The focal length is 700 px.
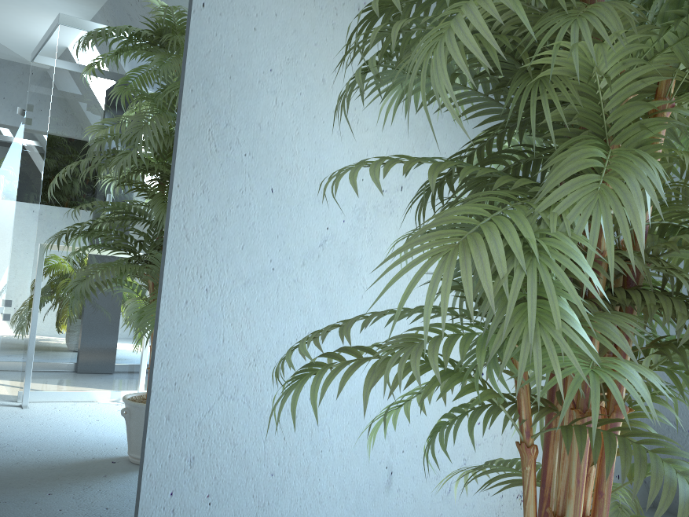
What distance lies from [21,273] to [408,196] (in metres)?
1.16

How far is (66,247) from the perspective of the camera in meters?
1.72

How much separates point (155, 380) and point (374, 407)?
28.2 inches

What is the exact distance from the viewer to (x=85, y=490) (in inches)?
69.4

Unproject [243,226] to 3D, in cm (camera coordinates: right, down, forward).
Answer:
(-28, -9, 195)

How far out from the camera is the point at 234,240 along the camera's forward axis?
194 cm

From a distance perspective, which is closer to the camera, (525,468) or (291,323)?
(525,468)

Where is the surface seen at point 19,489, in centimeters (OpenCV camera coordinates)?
(-79, 56, 168)

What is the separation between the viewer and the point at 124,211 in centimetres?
179

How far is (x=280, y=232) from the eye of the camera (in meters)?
2.01

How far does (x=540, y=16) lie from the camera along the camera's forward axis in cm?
98

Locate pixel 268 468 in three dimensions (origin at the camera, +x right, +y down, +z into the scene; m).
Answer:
(-0.22, 0.61, 2.02)

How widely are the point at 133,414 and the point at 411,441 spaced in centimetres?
92

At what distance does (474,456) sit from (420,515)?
284 millimetres

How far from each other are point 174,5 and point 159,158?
0.41 m

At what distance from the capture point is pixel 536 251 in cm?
77

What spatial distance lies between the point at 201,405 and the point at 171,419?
3.4 inches

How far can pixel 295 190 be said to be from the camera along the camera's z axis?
2032 millimetres

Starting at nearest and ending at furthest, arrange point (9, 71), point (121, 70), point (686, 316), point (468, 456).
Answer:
1. point (686, 316)
2. point (9, 71)
3. point (121, 70)
4. point (468, 456)

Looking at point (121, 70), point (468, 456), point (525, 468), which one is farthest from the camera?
point (468, 456)

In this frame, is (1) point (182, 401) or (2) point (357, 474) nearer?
(1) point (182, 401)

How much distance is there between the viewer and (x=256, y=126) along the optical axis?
1.96 meters

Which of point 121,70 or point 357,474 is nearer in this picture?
point 121,70
